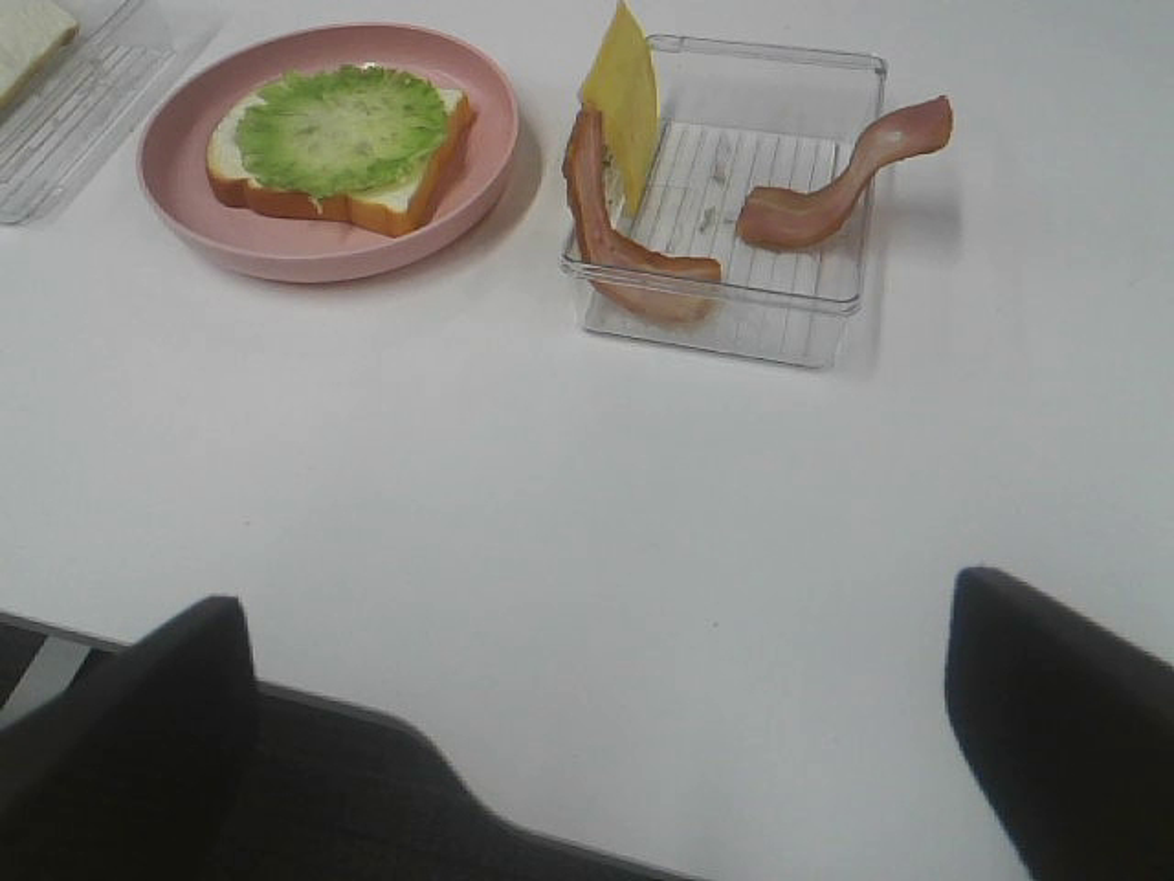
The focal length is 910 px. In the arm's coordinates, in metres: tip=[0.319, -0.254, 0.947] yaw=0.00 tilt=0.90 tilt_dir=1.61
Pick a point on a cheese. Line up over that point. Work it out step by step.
Cheese: pixel (620, 81)
Spot straight below the gripper: (605, 832)
Error right in the image ≈ 0.014 m
Error up in the image ≈ 0.333 m
Image right, in the arm's axes = (cos(yaw), sin(yaw)) = (cos(0.00), sin(0.00)) = (1.000, 0.000)
Image up, in the arm's axes = (-sin(yaw), cos(yaw)) = (0.000, 1.000)
Move = error right × image right + error up × image up = 0.014 × (1.000, 0.000) + 0.333 × (0.000, 1.000) = (0.014, 0.333) m
Goal = tip + move = (0.319, -0.254) + (0.014, 0.333) = (0.333, 0.079) m
Length of the move = √(0.014² + 0.333²) = 0.333 m
Already lined up (within 0.02 m)? 0.333 ≥ 0.02, so no
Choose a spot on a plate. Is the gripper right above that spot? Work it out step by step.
Plate: pixel (246, 243)
Spot straight below the gripper: (605, 832)
Error right in the image ≈ -0.181 m
Error up in the image ≈ 0.284 m
Image right, in the arm's axes = (cos(yaw), sin(yaw)) = (cos(0.00), sin(0.00)) = (1.000, 0.000)
Image up, in the arm's axes = (-sin(yaw), cos(yaw)) = (0.000, 1.000)
Move = error right × image right + error up × image up = -0.181 × (1.000, 0.000) + 0.284 × (0.000, 1.000) = (-0.181, 0.284) m
Goal = tip + move = (0.319, -0.254) + (-0.181, 0.284) = (0.138, 0.030) m
Length of the move = √((-0.181)² + 0.284²) = 0.337 m
Lined up (within 0.02 m)? 0.337 ≥ 0.02, so no
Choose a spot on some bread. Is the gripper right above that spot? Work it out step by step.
Bread: pixel (393, 210)
Spot straight below the gripper: (605, 832)
Error right in the image ≈ -0.101 m
Error up in the image ≈ 0.287 m
Image right, in the arm's axes = (cos(yaw), sin(yaw)) = (cos(0.00), sin(0.00)) = (1.000, 0.000)
Image up, in the arm's axes = (-sin(yaw), cos(yaw)) = (0.000, 1.000)
Move = error right × image right + error up × image up = -0.101 × (1.000, 0.000) + 0.287 × (0.000, 1.000) = (-0.101, 0.287) m
Goal = tip + move = (0.319, -0.254) + (-0.101, 0.287) = (0.218, 0.033) m
Length of the move = √((-0.101)² + 0.287²) = 0.304 m
Lined up (within 0.02 m)? 0.304 ≥ 0.02, so no
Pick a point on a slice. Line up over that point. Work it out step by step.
Slice: pixel (353, 145)
Spot straight below the gripper: (605, 832)
Error right in the image ≈ -0.125 m
Error up in the image ≈ 0.327 m
Image right, in the arm's axes = (cos(yaw), sin(yaw)) = (cos(0.00), sin(0.00)) = (1.000, 0.000)
Image up, in the arm's axes = (-sin(yaw), cos(yaw)) = (0.000, 1.000)
Move = error right × image right + error up × image up = -0.125 × (1.000, 0.000) + 0.327 × (0.000, 1.000) = (-0.125, 0.327) m
Goal = tip + move = (0.319, -0.254) + (-0.125, 0.327) = (0.194, 0.073) m
Length of the move = √((-0.125)² + 0.327²) = 0.350 m
Already lined up (within 0.02 m)? 0.350 ≥ 0.02, so no
